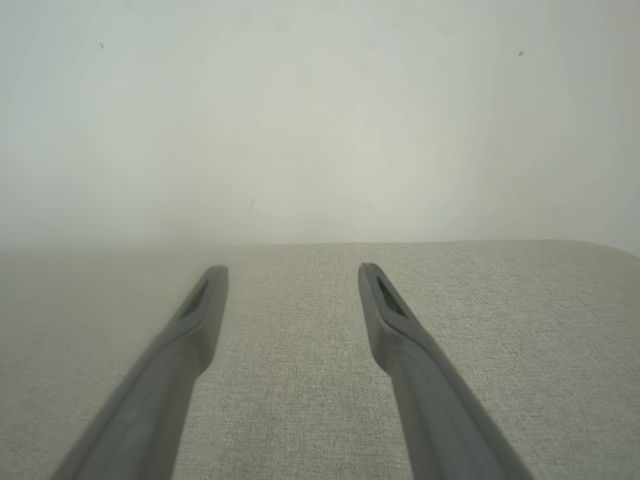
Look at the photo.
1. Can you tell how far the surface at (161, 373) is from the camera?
Approximately 2.6 inches.
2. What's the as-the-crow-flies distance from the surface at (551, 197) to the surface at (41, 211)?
Approximately 33.1 inches.
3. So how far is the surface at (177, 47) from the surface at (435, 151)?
Approximately 15.2 inches.
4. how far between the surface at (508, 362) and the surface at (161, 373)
Approximately 8.4 inches.
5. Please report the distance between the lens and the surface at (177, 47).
Approximately 17.7 inches.
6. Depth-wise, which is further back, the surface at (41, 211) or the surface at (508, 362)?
The surface at (41, 211).
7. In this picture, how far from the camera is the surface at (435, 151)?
Approximately 19.2 inches.
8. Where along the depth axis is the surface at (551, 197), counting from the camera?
Approximately 19.8 inches.
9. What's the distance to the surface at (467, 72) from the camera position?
Approximately 17.7 inches.
